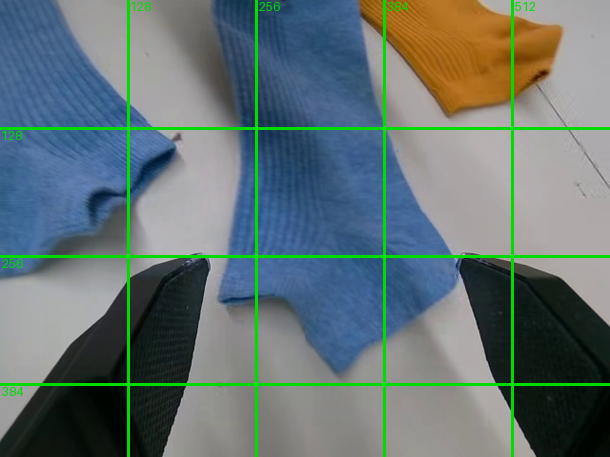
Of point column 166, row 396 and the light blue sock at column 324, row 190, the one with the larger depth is the light blue sock at column 324, row 190.
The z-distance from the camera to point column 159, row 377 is 6.9 centimetres.
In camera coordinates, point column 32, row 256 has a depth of 12.3 centimetres.
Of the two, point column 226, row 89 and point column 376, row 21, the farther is point column 376, row 21.
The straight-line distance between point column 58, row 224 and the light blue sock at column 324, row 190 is 10.2 centimetres.
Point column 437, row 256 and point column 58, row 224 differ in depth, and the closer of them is point column 58, row 224.
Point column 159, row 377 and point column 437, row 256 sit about 13.2 centimetres from each other.
